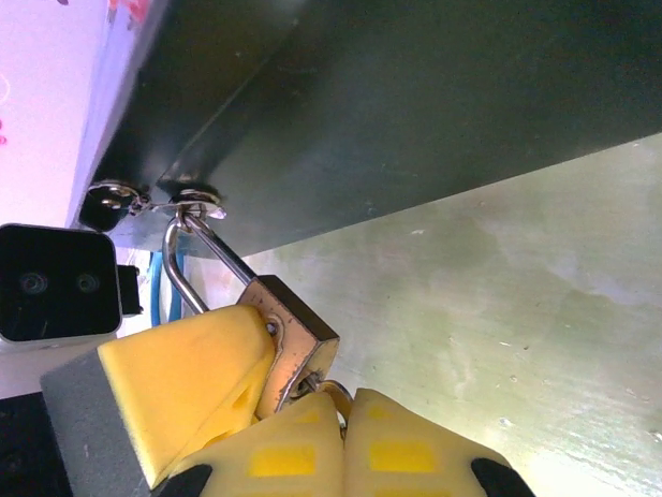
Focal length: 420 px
- Tell me: the spot at pixel (332, 464) or the tiny key at pixel (331, 391), which is nearer the camera?
(1) the spot at pixel (332, 464)
(2) the tiny key at pixel (331, 391)
- 1
- What's the z-distance of the spot at pixel (200, 105) from the camera?
(1) 4.6 cm
(2) 7.4 cm
(3) 11.9 cm
- 2
- what is distance of the gold padlock at pixel (298, 339) to the camera
(1) 14.3 cm
(2) 9.3 cm
(3) 6.0 cm
(4) 3.9 cm
- 2
- Which of the spot at pixel (307, 238) and the spot at pixel (60, 170) is at the front, depth-wise?
(1) the spot at pixel (60, 170)
(2) the spot at pixel (307, 238)
- 2
- Depth of the spot at pixel (418, 112) from the viewer?
(1) 17.6 cm
(2) 7.6 cm
(3) 11.6 cm
- 2
- Please tell me the depth of the spot at pixel (517, 117) as seen from the camera.
(1) 16.3 cm
(2) 4.0 cm
(3) 8.1 cm
- 3
- Can you tell how far the spot at pixel (94, 433) is from the camera?
(1) 3.5 cm
(2) 2.2 cm
(3) 9.2 cm
(4) 5.7 cm
- 3
